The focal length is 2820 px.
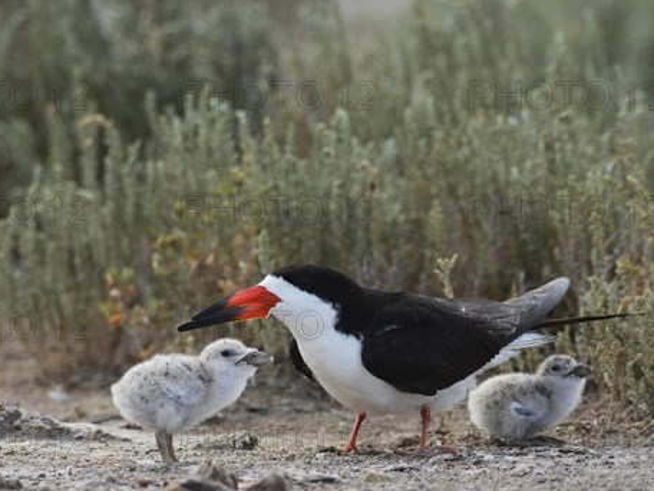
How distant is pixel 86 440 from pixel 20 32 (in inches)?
347

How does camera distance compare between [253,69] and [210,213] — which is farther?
[253,69]

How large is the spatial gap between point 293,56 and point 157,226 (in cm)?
373

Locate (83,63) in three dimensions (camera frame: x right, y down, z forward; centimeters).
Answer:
(-162, -121, 1876)

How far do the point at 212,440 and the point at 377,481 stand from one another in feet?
7.65

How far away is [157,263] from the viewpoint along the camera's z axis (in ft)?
45.8

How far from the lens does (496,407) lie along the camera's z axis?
37.1 feet

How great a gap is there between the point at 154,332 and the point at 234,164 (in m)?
1.24

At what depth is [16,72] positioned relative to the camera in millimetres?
19481

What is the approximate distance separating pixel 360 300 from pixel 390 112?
20.5 feet

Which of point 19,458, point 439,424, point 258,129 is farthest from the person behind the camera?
point 258,129

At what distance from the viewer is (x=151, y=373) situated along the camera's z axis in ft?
35.4

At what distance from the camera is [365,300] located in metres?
11.2

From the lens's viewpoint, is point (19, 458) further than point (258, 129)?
No

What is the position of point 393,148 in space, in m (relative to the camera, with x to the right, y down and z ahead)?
(0.34, -0.49, 14.42)

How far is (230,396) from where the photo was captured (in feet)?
36.6

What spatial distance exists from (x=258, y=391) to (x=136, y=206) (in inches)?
65.4

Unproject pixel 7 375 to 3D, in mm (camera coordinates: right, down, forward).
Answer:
(-1773, 721, 15676)

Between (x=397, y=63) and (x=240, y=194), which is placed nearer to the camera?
(x=240, y=194)

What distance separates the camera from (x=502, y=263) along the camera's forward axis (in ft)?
46.9

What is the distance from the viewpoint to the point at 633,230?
13.3 m

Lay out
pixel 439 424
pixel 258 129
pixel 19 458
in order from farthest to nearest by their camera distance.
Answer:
1. pixel 258 129
2. pixel 439 424
3. pixel 19 458

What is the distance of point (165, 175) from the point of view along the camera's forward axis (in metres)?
14.9
